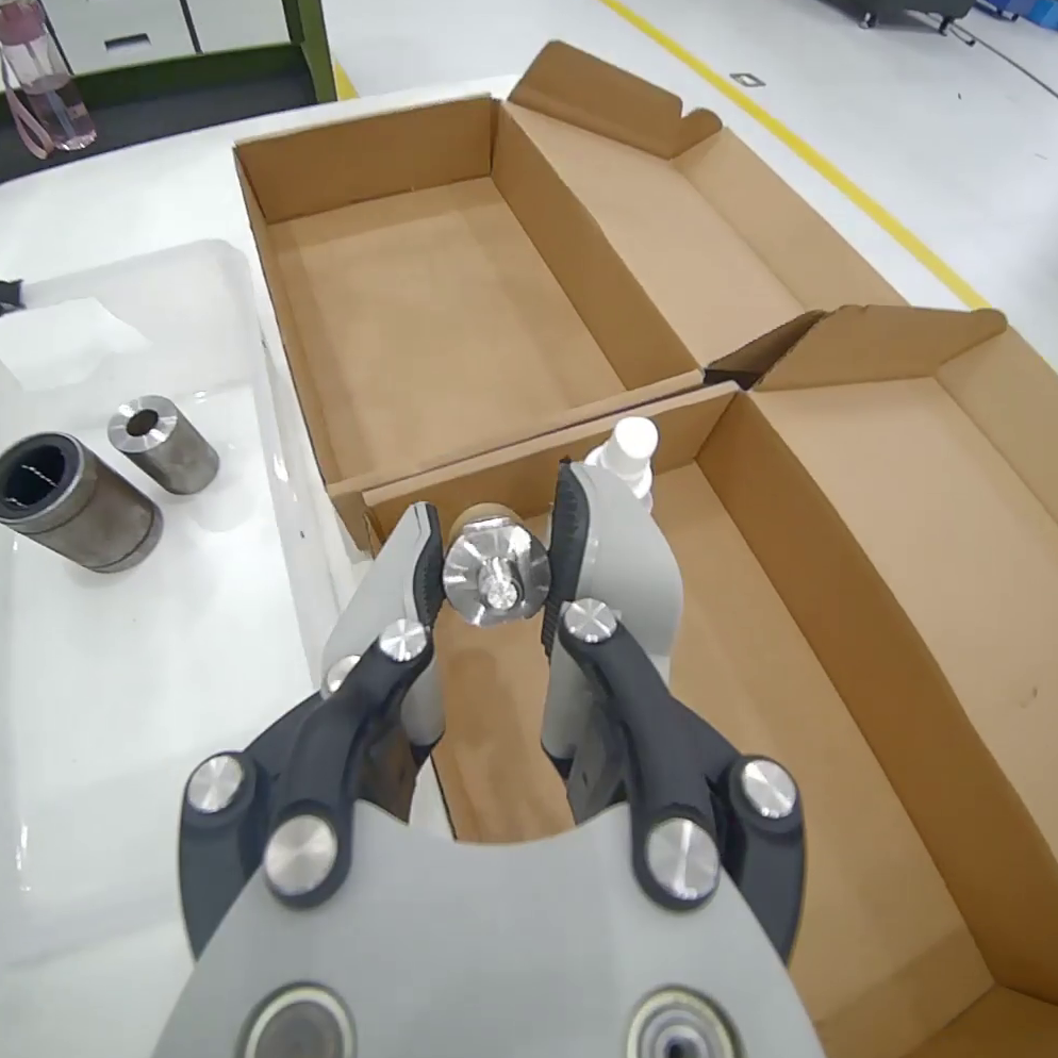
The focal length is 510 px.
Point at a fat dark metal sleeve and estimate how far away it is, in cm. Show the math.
Pixel: (72, 501)
Edge pixels: (50, 548), (98, 459)
Span in pixels = √((98 - 50)² + (548 - 459)²) = 101 px
Real span ≈ 5.1 cm
Distance from the camera = focal length × real span / span in pixels = 510 × 5.1 / 101 = 25.8 cm
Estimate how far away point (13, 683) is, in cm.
25.4
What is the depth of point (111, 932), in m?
0.210
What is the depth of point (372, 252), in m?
0.406
